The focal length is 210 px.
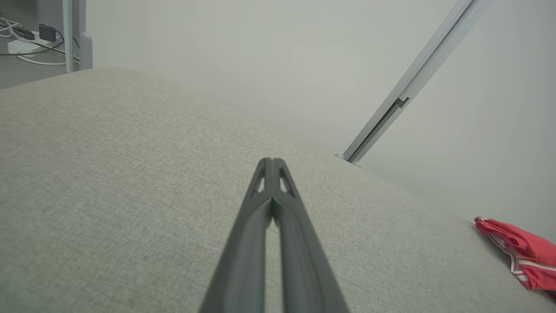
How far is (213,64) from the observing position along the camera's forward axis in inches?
26.94

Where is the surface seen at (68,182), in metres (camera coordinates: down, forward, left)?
(0.029, 0.180, 0.185)

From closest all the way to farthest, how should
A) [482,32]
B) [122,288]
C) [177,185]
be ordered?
1. [122,288]
2. [177,185]
3. [482,32]

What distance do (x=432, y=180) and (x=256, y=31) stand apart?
78.8cm

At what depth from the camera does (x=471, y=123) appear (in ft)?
2.091

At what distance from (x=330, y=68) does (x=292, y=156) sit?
391 mm

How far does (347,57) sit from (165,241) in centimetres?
62.6

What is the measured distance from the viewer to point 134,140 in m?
0.249

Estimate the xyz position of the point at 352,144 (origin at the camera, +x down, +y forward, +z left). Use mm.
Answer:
(-17, 748, -261)

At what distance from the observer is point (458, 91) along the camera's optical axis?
60.2 cm

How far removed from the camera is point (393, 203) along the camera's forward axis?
1.248 feet

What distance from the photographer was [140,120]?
0.283 m

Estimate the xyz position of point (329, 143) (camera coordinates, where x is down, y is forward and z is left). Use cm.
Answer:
(-2.1, 75.4, -18.1)

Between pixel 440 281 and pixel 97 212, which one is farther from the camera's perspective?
pixel 440 281

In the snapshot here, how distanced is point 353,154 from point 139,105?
670 millimetres

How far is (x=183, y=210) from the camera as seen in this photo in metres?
0.202

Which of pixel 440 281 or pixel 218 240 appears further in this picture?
pixel 440 281

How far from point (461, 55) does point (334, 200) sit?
58.5cm

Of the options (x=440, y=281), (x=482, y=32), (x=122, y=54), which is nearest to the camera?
(x=440, y=281)

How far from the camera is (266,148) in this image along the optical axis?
0.353 metres

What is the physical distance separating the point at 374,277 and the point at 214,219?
0.185 meters

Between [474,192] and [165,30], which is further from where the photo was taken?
[474,192]

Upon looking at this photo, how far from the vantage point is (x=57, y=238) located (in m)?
0.147
